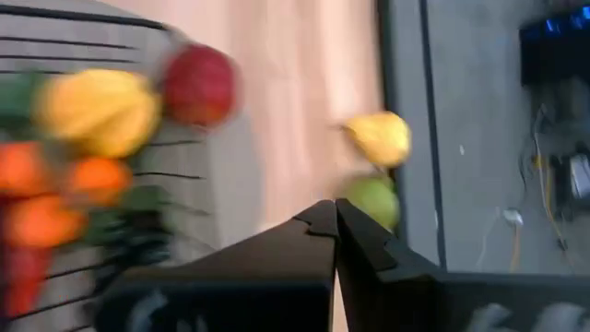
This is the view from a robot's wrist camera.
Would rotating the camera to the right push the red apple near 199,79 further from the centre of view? Yes.
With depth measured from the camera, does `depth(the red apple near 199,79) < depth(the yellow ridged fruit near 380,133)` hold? Yes.
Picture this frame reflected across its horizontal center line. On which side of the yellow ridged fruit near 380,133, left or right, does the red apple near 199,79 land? Left.
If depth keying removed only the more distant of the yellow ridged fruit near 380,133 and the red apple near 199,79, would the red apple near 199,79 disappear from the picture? No.
